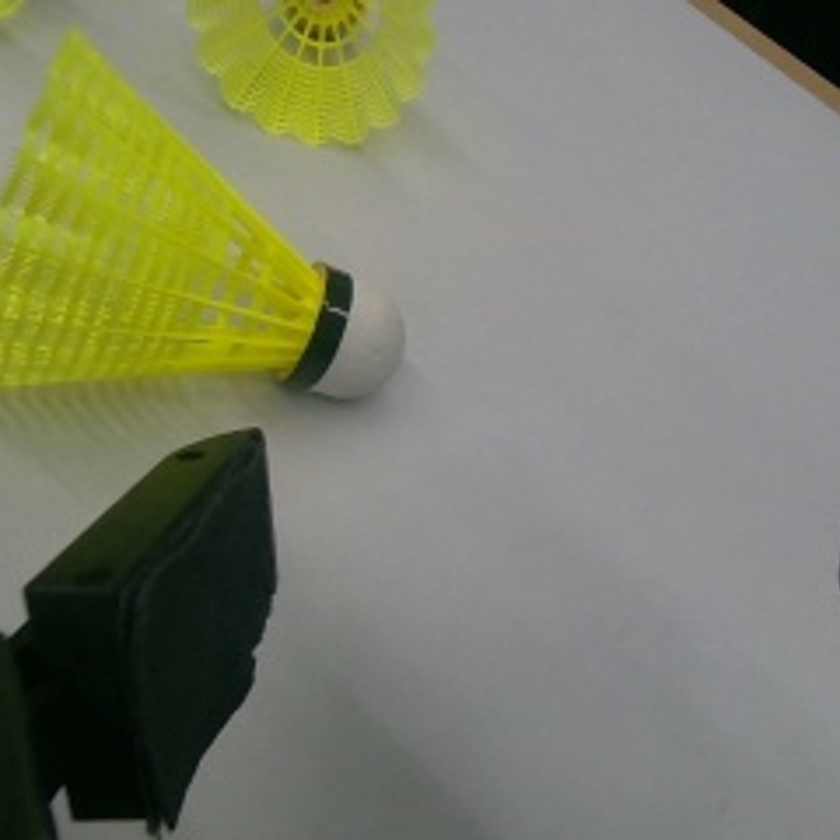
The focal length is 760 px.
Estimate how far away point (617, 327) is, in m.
0.222
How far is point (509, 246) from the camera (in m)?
0.226
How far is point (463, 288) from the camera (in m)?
0.209
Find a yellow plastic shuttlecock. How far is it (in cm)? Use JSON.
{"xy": [141, 281], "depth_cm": 12.6}
